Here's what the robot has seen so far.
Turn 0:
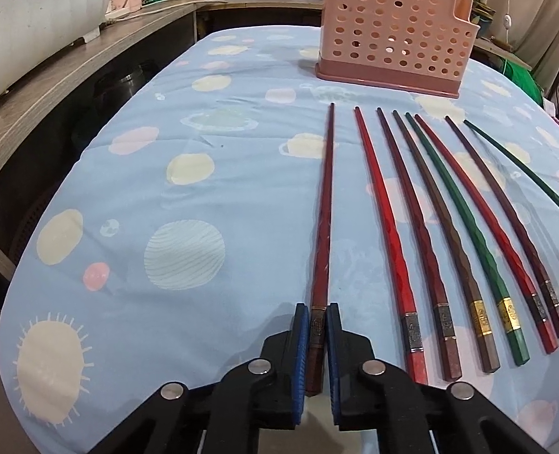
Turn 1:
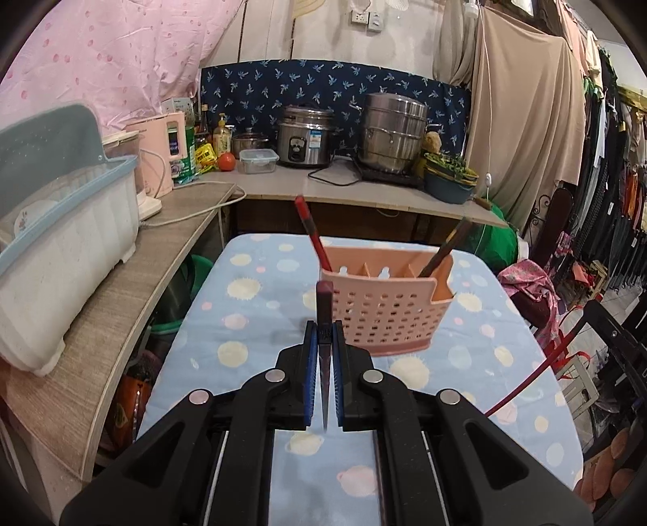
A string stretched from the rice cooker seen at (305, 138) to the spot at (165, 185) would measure 566 mm.
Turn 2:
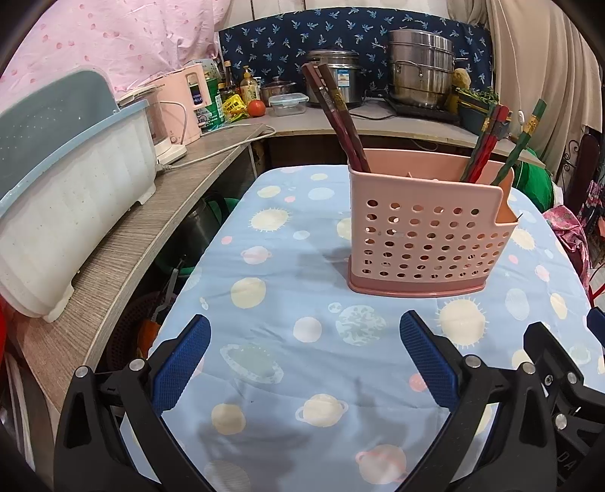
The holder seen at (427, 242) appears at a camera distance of 192 mm.
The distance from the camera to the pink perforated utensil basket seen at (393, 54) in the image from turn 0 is 257 mm.
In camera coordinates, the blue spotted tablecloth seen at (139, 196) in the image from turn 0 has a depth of 179 mm.
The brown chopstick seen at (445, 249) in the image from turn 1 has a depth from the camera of 272 mm.
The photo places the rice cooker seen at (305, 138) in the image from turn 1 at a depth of 907 mm.
